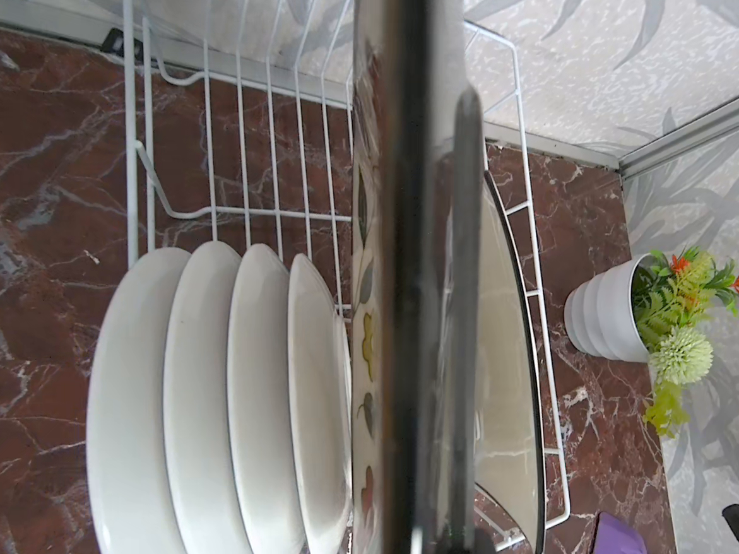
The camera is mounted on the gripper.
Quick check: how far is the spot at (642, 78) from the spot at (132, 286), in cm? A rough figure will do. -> roughly 61 centimetres
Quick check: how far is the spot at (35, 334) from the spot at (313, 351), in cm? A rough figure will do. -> roughly 22 centimetres
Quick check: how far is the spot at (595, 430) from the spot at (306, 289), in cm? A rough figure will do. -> roughly 49 centimetres
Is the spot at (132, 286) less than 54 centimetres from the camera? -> yes
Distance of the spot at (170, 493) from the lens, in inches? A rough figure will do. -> Somewhere near 8 inches.
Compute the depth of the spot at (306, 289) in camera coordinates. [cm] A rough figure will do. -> I'd say 26 centimetres.
